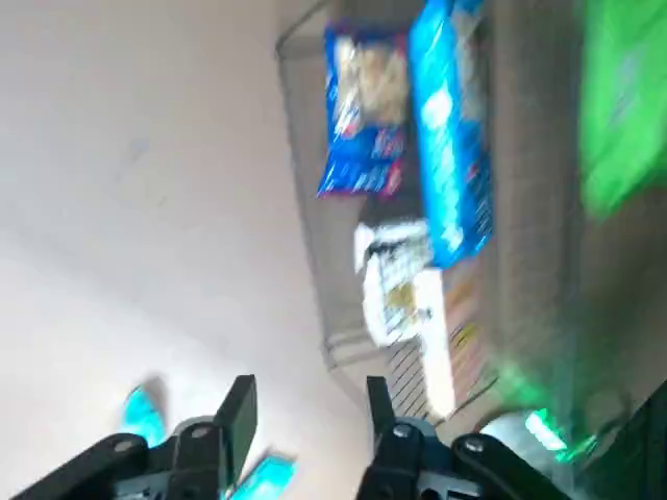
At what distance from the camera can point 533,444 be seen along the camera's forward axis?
619 millimetres

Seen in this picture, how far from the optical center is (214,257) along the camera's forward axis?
1.735ft

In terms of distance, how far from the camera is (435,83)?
0.32 m

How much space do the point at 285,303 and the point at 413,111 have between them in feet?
0.99

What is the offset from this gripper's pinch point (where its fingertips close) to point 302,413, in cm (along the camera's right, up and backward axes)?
(-4.1, -19.2, -46.0)

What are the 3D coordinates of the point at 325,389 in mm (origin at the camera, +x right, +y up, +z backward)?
(-14, -208, -611)

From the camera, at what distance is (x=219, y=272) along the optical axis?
0.54 metres

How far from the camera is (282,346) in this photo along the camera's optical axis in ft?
1.90

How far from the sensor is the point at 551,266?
620 millimetres

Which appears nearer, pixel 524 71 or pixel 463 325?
pixel 463 325

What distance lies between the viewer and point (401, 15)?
48.0 cm

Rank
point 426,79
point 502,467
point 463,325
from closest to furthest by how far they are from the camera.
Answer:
point 502,467
point 426,79
point 463,325

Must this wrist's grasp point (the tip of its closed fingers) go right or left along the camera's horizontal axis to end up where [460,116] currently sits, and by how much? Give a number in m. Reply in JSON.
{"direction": "right", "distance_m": 0.111}

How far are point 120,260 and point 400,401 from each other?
1.504 feet

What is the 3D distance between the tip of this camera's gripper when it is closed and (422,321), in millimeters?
253

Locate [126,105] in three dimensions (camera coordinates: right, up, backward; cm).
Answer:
(-24.1, 16.9, -46.3)

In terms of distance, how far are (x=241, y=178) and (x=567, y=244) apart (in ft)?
1.61

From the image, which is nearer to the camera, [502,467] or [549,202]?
[502,467]

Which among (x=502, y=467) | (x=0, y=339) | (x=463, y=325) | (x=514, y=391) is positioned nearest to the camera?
(x=502, y=467)

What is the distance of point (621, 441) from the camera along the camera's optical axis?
0.73 metres

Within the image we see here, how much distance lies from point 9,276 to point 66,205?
0.380ft

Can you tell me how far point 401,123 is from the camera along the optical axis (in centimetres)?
47.9

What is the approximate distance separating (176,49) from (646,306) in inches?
31.79

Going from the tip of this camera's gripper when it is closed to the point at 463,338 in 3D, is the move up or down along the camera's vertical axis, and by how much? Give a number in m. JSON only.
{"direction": "down", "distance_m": 0.033}

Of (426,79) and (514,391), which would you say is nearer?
(426,79)

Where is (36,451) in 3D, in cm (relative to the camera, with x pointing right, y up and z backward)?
(-41.7, -28.0, -56.2)

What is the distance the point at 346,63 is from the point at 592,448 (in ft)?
2.43
